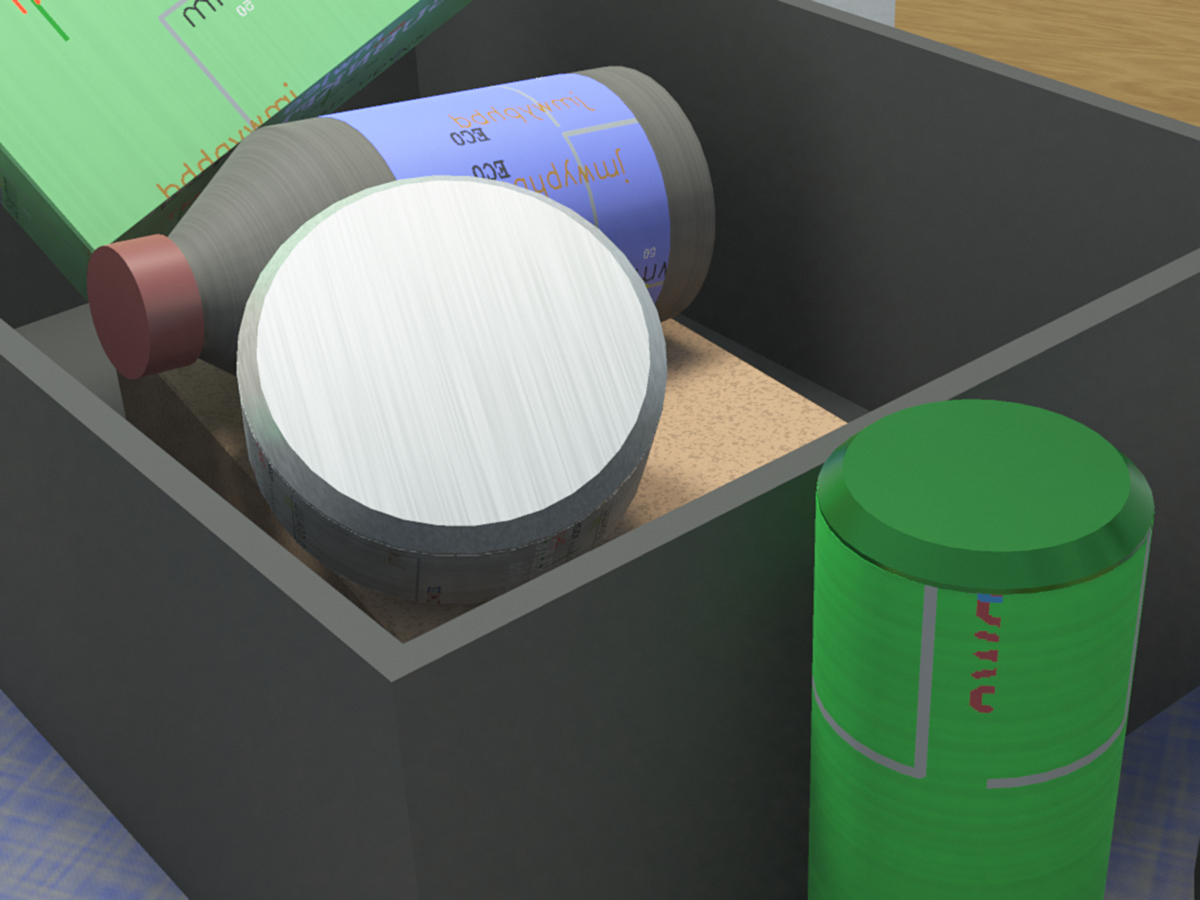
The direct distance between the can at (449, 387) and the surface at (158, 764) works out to 103mm.
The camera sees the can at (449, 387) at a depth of 375mm.
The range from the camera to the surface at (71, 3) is 445mm.
